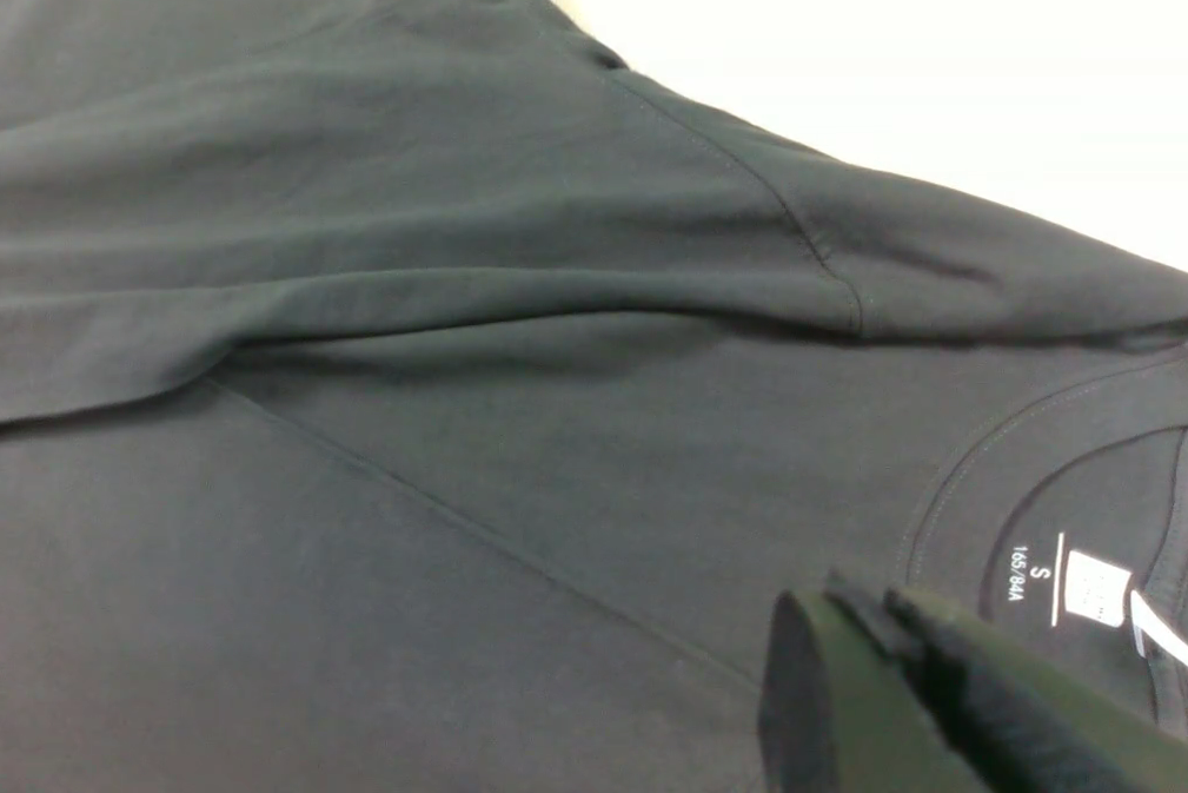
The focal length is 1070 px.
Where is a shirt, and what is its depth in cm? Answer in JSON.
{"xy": [347, 533], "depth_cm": 35.5}
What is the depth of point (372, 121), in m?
0.426
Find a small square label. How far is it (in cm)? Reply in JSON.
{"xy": [1099, 590], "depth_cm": 32.7}
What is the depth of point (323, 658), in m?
0.336
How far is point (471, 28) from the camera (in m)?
0.440
